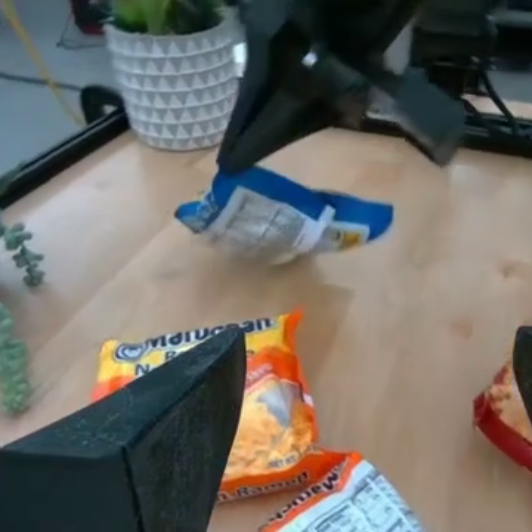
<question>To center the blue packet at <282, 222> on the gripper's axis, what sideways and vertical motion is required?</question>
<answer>Shift 4.6 cm to the left and 2.1 cm down.</answer>
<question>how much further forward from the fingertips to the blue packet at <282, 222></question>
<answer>Estimated 20.4 cm.</answer>
